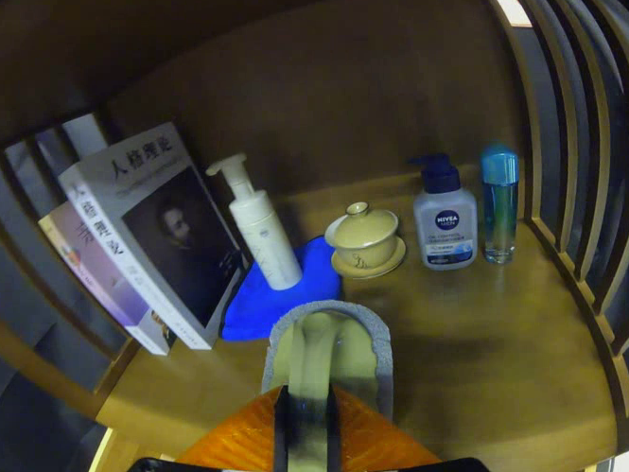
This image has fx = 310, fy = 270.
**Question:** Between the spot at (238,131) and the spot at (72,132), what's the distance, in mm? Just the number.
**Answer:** 242

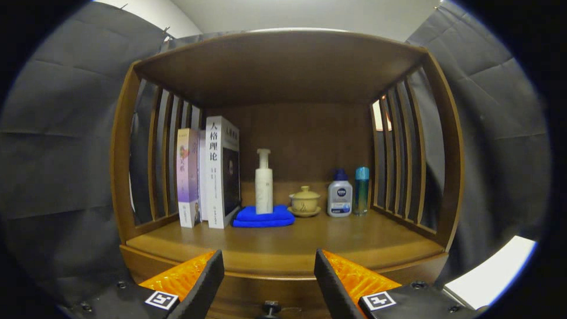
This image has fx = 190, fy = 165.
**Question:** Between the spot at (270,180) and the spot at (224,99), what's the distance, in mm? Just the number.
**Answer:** 291

